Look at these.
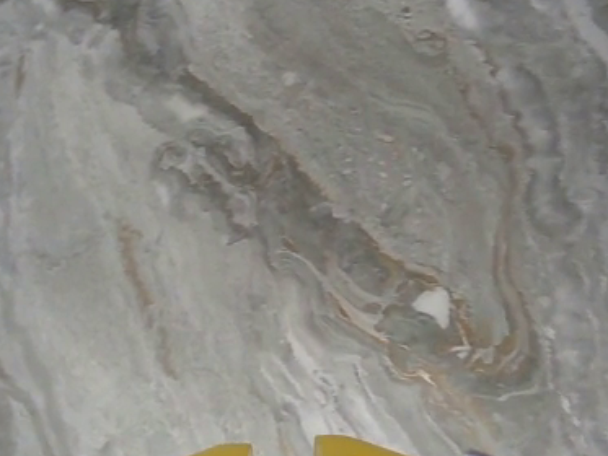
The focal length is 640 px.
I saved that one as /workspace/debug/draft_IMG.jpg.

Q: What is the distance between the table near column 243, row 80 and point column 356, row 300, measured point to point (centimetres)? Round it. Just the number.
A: 18
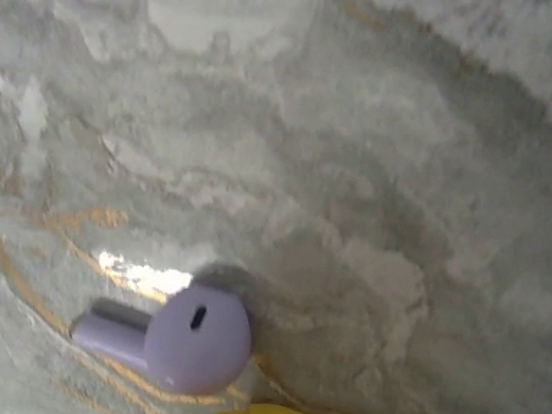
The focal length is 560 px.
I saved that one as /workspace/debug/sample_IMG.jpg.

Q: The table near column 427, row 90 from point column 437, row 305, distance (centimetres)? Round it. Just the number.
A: 3
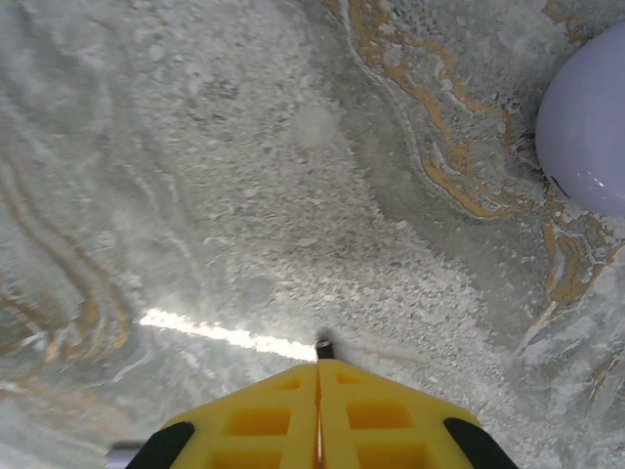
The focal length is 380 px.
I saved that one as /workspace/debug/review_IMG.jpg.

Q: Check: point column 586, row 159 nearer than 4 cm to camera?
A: no
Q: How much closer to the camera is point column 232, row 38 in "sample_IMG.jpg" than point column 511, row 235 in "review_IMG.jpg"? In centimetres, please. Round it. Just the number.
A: 4
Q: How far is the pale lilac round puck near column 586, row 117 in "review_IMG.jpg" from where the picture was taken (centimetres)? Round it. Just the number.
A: 9
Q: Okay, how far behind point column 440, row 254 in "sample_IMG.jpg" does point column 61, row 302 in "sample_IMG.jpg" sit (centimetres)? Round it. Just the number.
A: 2
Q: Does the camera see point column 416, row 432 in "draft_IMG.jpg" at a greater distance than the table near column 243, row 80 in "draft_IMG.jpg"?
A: no
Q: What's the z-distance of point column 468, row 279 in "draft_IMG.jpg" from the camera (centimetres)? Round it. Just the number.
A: 34
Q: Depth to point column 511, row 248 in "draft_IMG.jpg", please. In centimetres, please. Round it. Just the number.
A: 33
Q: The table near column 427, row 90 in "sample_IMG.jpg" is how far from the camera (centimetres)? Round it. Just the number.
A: 7
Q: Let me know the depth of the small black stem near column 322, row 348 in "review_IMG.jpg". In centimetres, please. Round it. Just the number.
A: 13
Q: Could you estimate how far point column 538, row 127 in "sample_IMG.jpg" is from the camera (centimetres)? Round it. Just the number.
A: 7
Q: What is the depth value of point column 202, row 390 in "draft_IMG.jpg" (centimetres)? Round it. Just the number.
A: 38
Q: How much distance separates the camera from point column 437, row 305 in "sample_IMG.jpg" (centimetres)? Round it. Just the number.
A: 8
